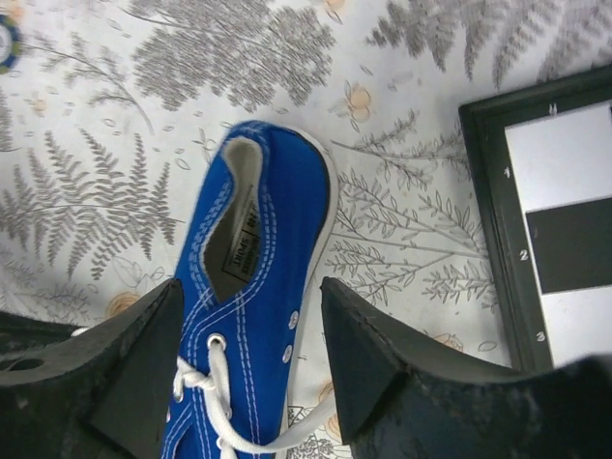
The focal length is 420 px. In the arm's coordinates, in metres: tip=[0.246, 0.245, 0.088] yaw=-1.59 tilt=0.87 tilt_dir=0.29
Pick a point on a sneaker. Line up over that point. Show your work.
Sneaker: pixel (268, 197)
Spot straight below the gripper: (273, 277)
Offset right in the picture: about 0.000 m
Offset up in the picture: about 0.033 m
Picture right, in the arm's axes = (cos(yaw), sin(yaw)) = (cos(-1.59), sin(-1.59)) = (-0.019, -1.000)
Picture up, in the arm's axes = (-sin(yaw), cos(yaw)) = (1.000, -0.019)
Move = offset right * picture right + offset up * picture up = 0.000 * (-0.019, -1.000) + 0.033 * (1.000, -0.019) = (0.033, -0.001) m
Target = tip + move = (0.246, 0.245) + (0.033, -0.001) = (0.279, 0.244) m
Length of the move = sqrt(0.033^2 + (-0.001)^2) = 0.033 m
Lined up before moving (within 0.02 m)? 0.033 >= 0.02, so no
